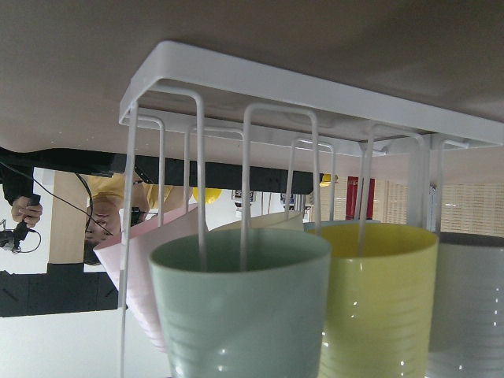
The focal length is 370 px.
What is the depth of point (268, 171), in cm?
71.3
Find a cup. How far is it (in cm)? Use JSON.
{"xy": [233, 323], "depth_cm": 12.3}
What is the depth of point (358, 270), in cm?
16.2
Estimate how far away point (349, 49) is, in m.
0.138
